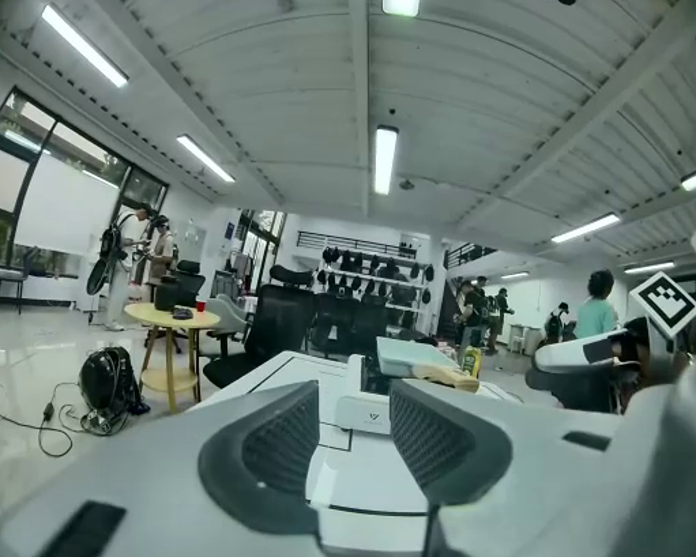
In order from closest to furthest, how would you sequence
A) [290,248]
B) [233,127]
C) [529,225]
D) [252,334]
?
[252,334]
[233,127]
[529,225]
[290,248]

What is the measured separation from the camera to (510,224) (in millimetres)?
3119

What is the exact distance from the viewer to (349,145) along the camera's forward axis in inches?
89.63

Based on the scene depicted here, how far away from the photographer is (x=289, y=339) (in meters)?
1.406

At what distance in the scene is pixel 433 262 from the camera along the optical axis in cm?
377.0

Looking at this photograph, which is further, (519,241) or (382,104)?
(519,241)

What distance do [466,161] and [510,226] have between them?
2014 mm

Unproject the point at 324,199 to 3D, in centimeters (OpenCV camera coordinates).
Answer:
(-45.8, -156.2, 390.9)

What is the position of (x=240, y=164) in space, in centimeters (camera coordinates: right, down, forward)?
(-162.3, -173.2, 269.0)

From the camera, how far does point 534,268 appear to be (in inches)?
154.18

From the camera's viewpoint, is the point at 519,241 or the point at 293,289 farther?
the point at 519,241

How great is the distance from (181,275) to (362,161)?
8.840 feet

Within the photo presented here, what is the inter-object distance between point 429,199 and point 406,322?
2.090 metres

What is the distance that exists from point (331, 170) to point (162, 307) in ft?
9.009

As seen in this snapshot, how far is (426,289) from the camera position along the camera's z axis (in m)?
3.194

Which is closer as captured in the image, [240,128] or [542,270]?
[240,128]

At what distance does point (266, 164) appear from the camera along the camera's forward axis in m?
2.918

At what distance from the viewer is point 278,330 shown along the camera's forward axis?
1.428 m

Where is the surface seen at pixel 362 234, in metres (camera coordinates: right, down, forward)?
(0.343, -1.008, 4.672)

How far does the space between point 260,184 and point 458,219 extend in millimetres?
3715

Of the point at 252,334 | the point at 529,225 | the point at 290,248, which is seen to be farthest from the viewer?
the point at 290,248

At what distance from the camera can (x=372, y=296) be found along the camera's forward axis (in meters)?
2.720

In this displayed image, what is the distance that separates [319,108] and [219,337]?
2.265 metres
